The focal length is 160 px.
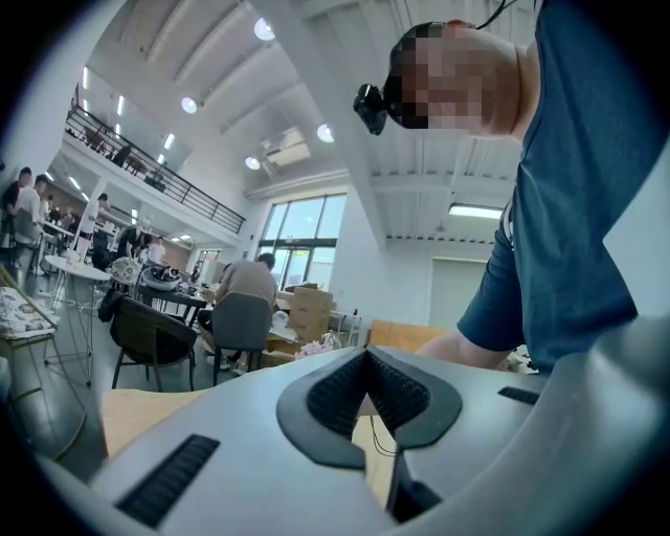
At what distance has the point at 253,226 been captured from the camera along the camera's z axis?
5.91 meters

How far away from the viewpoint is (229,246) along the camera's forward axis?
238.44 inches

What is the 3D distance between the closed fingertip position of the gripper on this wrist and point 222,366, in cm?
174.5

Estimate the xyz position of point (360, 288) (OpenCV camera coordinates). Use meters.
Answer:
(0.526, 0.464, 3.843)

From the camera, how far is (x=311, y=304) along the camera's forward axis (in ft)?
8.19

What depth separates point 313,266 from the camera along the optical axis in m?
4.58

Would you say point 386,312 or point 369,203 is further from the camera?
point 386,312

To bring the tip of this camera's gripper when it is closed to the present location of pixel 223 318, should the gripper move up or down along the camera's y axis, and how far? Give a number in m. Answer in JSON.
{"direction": "down", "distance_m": 0.278}

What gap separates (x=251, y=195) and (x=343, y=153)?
645.8cm

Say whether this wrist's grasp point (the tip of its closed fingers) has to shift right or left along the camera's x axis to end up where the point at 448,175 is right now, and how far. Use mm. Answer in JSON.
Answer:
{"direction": "right", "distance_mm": 1391}

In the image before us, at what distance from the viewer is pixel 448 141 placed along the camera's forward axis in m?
1.22

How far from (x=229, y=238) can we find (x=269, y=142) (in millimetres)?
3914

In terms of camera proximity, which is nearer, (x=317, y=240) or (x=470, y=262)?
(x=470, y=262)

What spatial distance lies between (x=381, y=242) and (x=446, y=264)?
65.93 inches

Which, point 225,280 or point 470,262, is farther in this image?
point 470,262

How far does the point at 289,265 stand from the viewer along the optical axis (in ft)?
16.05

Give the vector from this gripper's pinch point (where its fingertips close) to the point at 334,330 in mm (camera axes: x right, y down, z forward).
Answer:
(-102, 1162, 2936)

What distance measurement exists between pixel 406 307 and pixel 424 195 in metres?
2.37

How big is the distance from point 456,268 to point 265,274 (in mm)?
3956

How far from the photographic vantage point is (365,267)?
394.8 cm

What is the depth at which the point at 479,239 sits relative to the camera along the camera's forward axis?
284.1 cm

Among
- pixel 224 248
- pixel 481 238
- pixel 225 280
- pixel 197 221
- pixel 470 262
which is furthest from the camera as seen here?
pixel 224 248

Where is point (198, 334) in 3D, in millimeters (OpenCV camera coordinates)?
(-2060, 953, 1775)

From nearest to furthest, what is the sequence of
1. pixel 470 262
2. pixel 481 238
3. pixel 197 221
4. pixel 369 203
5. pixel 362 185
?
1. pixel 362 185
2. pixel 369 203
3. pixel 481 238
4. pixel 470 262
5. pixel 197 221

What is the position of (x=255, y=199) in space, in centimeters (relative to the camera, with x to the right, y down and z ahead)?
(-383.3, -323.8, 647.6)

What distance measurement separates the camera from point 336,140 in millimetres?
1322

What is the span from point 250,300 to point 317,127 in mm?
4912
